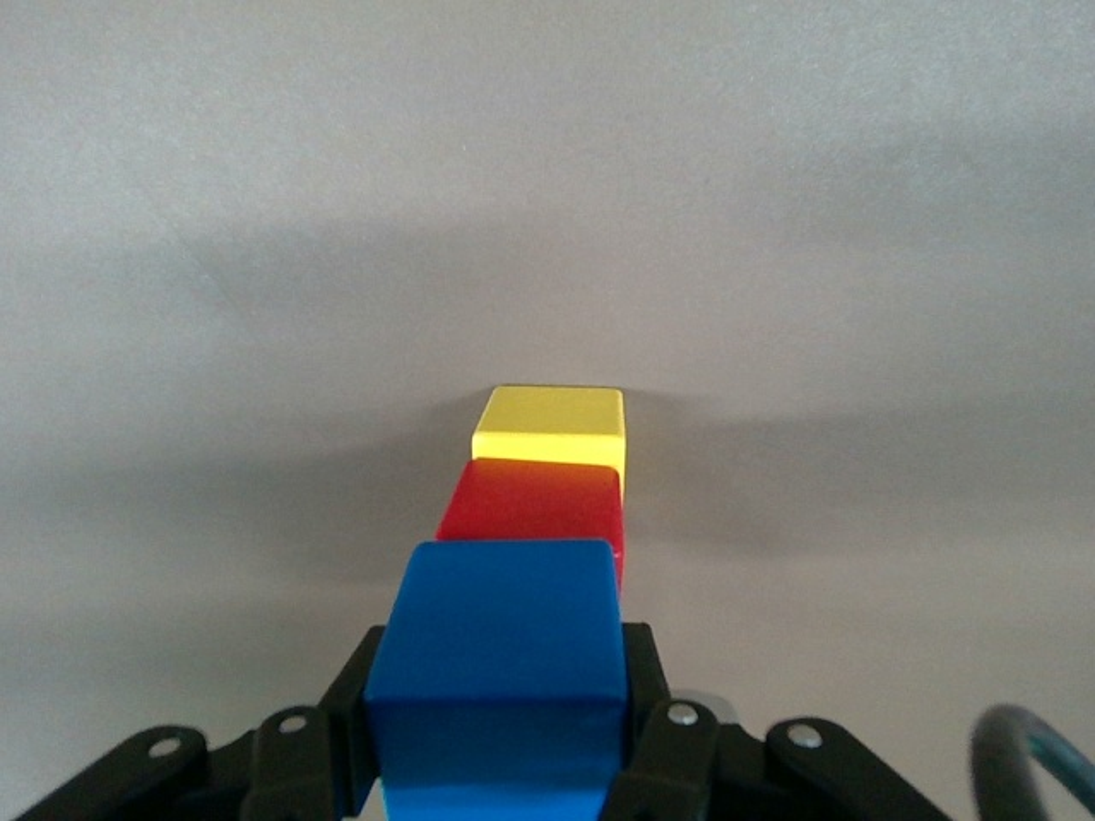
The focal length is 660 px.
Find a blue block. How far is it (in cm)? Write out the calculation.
Pixel: (497, 693)
Opposite edges: (368, 680), (625, 680)
Apparent span = 625 - 368 = 257 px
True span: about 4.8 cm
Depth = focal length * true span / apparent span = 660 * 4.8 / 257 = 12.3 cm
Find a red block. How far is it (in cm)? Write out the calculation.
Pixel: (503, 500)
Opposite edges: (458, 487), (621, 526)
Apparent span = sqrt((621 - 458)^2 + (526 - 487)^2) = 168 px
True span: about 4.9 cm
Depth = focal length * true span / apparent span = 660 * 4.9 / 168 = 19.3 cm
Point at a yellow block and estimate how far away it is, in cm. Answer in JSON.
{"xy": [534, 423], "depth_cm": 22.1}
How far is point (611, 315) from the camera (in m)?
0.241
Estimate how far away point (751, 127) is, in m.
0.216
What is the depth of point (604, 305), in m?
0.240
